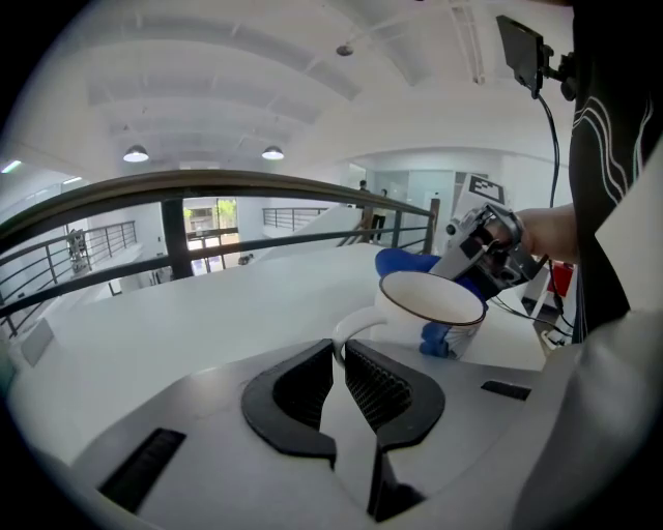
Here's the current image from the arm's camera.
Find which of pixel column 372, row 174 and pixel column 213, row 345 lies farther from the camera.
pixel column 372, row 174
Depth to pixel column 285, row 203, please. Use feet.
19.5 feet
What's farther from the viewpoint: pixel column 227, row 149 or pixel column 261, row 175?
pixel column 227, row 149
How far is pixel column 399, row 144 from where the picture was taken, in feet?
8.7 feet
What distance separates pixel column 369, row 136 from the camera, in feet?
9.8 feet
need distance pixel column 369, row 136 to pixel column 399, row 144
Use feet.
2.6 feet
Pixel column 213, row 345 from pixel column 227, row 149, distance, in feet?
23.4 feet
